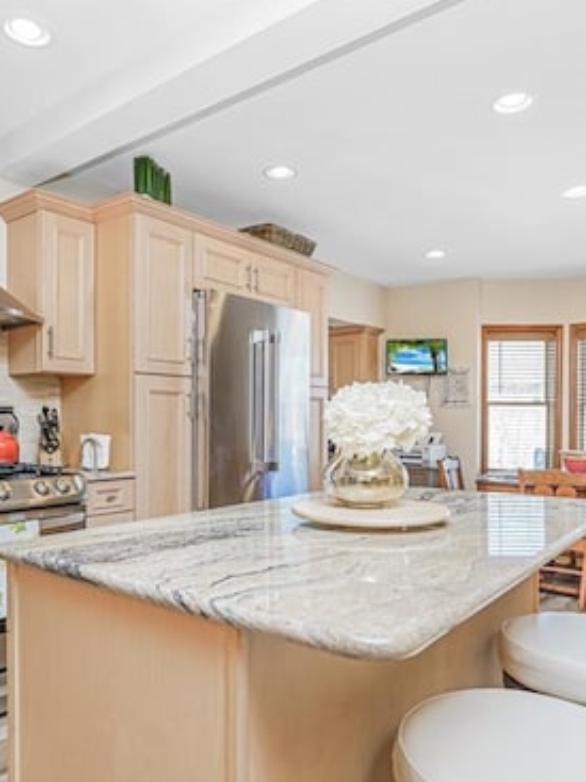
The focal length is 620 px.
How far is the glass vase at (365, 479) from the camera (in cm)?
153.4
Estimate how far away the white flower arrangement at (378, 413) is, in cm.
149.8
